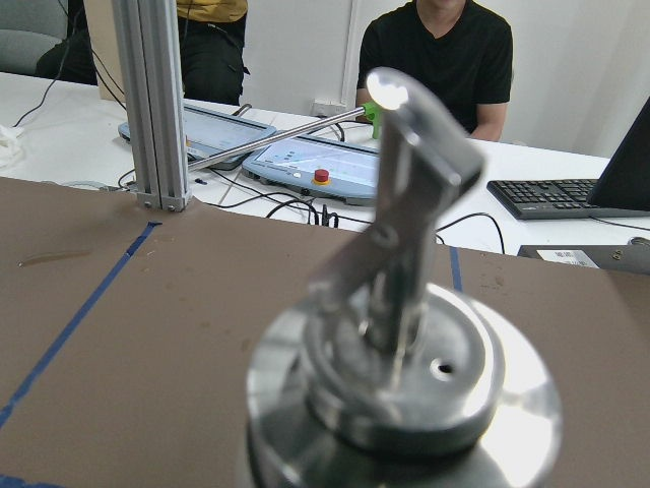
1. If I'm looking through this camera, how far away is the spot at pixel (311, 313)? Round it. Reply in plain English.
Seen from the camera, the spot at pixel (311, 313) lies at a depth of 21 cm.
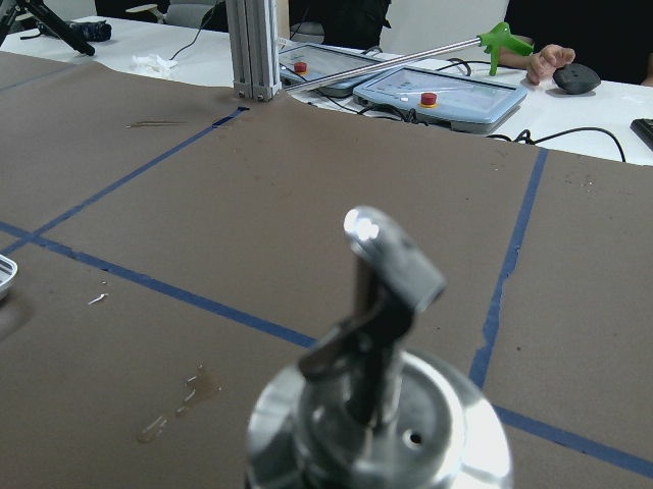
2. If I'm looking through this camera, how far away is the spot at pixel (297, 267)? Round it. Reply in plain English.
Seen from the camera, the spot at pixel (297, 267) lies at a depth of 39 cm.
